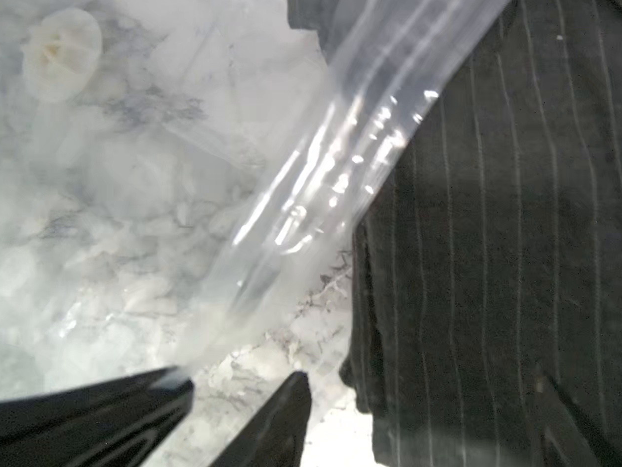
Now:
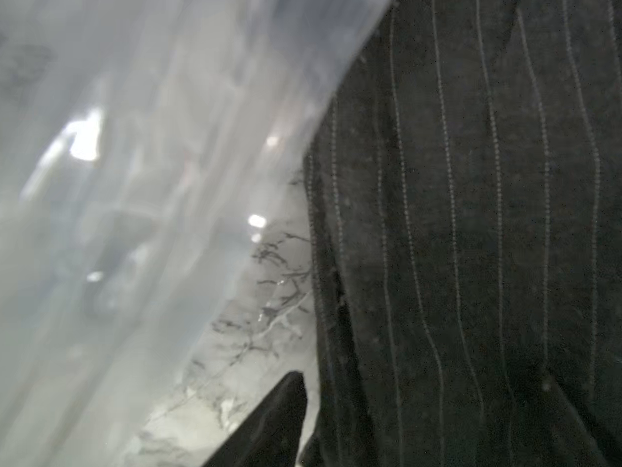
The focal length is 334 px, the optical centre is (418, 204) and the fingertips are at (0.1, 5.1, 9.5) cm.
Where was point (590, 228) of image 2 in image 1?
[552, 202]
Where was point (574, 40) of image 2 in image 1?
[537, 73]
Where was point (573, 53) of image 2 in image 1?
[537, 81]
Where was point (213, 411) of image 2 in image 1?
[283, 351]
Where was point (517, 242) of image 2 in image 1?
[497, 212]
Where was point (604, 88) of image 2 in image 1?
[559, 103]
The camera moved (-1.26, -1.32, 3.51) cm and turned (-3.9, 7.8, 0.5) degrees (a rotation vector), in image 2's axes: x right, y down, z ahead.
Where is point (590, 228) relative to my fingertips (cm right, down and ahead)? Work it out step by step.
Same point in image 1: (552, 202)
Lens distortion: small
Without the rotation = (552, 202) rotated by (3.9, -7.8, -0.5) degrees = (502, 179)
Parallax in x = 502 − 590 = -88 px
Pixels from centre = 502 − 418 = 84 px
Depth = (focal length × move right − pixels from centre × move ahead) / parallax = (334 × (-1.26) − 84 × 3.51) / (-88) = (-420.84 − 294.84) / (-88) = -715.68 / (-88) = 8.1 cm
Right of the camera = (x − centre x) × depth / focal length = (590 − 418) × 8.1 / 334 = 4.2 cm
Down from the camera = (y − centre y) × depth / focal length = (228 − 204) × 8.1 / 334 = 0.6 cm
Offset = (right, down, depth) − fingertips = (4.2, 0.6, 8.1) − (0.1, 5.1, 9.5) = (4.1, -4.5, -1.4) cm
Between the fingers? no
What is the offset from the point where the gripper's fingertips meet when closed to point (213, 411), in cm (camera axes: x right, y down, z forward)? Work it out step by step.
Same point in image 1: (283, 351)
Lens distortion: small
Without the rotation = (283, 351) rotated by (3.9, -7.8, -0.5) degrees = (233, 335)
Parallax in y = 335 − 411 = -76 px
Pixels from centre = 335 − 204 = 131 px
Depth = (focal length × move down − pixels from centre × move ahead) / parallax = (334 × (-1.32) − 131 × 3.51) / (-76) = (-440.88 − 459.81) / (-76) = -900.69 / (-76) = 11.9 cm
Right of the camera ≈ -7.3 cm
Down from the camera ≈ 6.9 cm
Offset = (right, down, depth) − fingertips = (-7.3, 6.9, 11.9) − (0.1, 5.1, 9.5) = (-7.4, 1.8, 2.4) cm
Between the fingers? no
